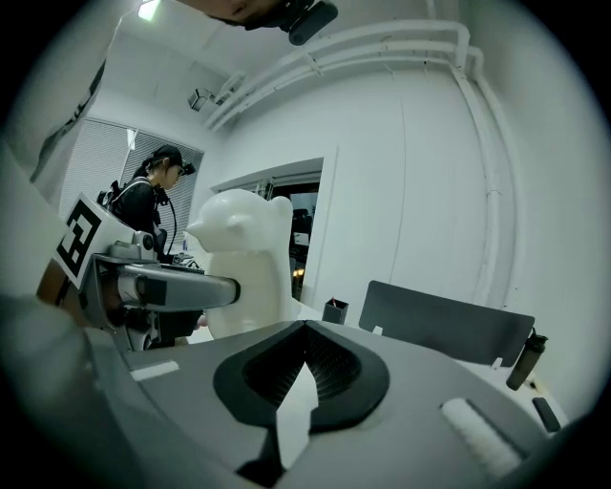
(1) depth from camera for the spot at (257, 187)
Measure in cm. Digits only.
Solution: 164.3
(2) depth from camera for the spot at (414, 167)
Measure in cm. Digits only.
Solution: 68.8
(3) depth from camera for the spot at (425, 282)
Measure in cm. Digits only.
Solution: 63.6
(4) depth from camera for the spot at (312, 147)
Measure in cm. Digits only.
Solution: 109.9
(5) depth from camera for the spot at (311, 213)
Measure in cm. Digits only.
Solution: 146.1
